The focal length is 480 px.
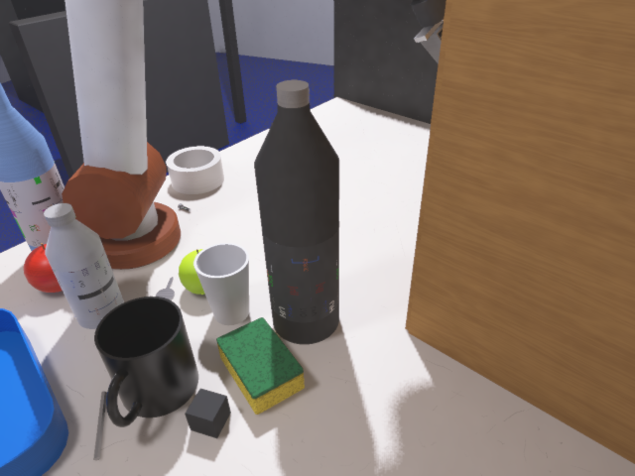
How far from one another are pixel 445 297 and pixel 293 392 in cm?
20.1

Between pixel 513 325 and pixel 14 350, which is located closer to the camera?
pixel 513 325

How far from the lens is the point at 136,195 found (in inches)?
25.65

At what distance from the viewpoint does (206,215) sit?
0.827 metres

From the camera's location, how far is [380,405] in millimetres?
523

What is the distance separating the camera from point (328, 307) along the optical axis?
571mm

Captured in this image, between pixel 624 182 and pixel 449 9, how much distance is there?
188 mm

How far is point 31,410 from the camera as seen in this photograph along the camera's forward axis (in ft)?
1.725

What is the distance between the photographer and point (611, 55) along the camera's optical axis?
31.8 cm

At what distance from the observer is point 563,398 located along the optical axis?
48.5 centimetres

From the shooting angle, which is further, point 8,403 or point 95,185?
point 95,185

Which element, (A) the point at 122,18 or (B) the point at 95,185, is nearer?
(A) the point at 122,18

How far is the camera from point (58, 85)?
1993 millimetres

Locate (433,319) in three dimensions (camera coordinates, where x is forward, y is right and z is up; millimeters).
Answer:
(561, 136, -96)

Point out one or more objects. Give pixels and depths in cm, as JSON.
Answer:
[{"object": "cube", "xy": [208, 413], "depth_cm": 48.5}, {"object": "bottle", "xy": [80, 267], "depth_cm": 56.4}]

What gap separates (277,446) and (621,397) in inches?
13.07

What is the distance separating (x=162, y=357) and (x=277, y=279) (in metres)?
0.146

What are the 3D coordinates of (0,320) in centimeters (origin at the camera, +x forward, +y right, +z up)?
(60.8, -40.5, -10.6)
